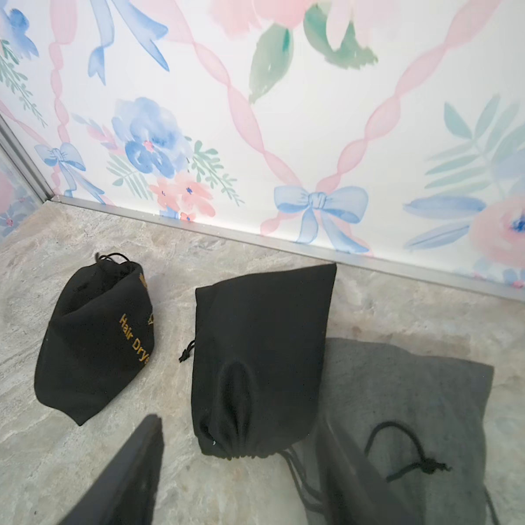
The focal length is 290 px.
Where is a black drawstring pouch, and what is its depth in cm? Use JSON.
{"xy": [96, 351], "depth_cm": 33.4}
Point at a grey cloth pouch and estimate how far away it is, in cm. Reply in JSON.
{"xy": [382, 383], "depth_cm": 29.8}
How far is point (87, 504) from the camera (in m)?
0.061
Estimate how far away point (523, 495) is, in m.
0.282
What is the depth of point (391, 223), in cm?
40.0
